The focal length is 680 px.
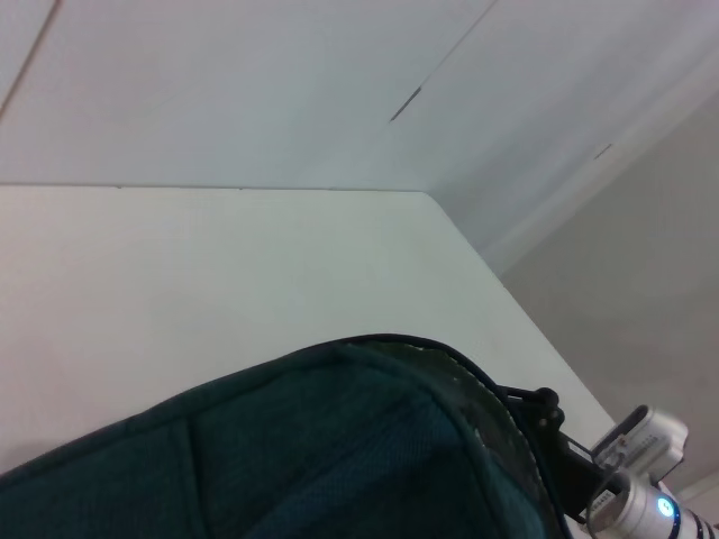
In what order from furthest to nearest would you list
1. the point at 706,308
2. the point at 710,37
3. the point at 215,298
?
the point at 706,308 > the point at 710,37 > the point at 215,298

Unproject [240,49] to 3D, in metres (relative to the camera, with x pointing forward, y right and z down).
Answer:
(0.474, -0.077, -0.154)

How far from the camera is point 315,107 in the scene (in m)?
0.590

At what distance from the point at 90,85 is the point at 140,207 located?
12.4 cm

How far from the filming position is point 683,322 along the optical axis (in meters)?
1.548

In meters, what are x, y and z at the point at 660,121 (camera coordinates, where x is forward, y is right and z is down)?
(1.369, 0.609, -0.300)

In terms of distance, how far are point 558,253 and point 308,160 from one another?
1108 mm

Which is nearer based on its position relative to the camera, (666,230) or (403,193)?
(403,193)

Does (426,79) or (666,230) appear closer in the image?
(426,79)

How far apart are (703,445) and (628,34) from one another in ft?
3.655

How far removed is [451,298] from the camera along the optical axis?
0.790 meters

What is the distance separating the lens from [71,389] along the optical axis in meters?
0.389

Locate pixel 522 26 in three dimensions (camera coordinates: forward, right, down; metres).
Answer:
(0.685, 0.169, -0.245)

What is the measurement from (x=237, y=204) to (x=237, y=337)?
0.513 feet

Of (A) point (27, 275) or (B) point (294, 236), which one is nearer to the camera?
(A) point (27, 275)

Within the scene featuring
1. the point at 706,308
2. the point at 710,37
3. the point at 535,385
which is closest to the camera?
the point at 535,385

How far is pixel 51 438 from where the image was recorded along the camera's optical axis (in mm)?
362

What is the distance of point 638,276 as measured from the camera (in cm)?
156.6

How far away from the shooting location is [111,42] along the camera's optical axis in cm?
40.3

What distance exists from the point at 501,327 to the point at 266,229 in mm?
349

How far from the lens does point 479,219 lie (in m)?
1.199

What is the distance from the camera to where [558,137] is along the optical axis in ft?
3.496

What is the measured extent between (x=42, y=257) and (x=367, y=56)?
301 millimetres
